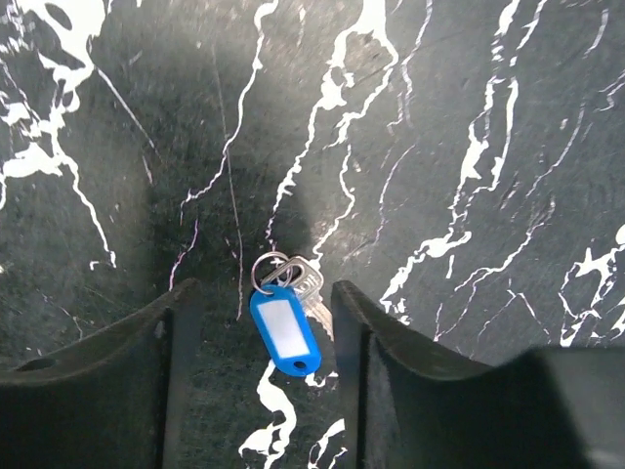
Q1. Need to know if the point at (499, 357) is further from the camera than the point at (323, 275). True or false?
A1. true

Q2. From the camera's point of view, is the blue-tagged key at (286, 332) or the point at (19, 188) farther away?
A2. the blue-tagged key at (286, 332)

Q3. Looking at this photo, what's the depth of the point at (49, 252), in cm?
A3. 15.5 centimeters

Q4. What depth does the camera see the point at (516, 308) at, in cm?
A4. 21.0 centimeters

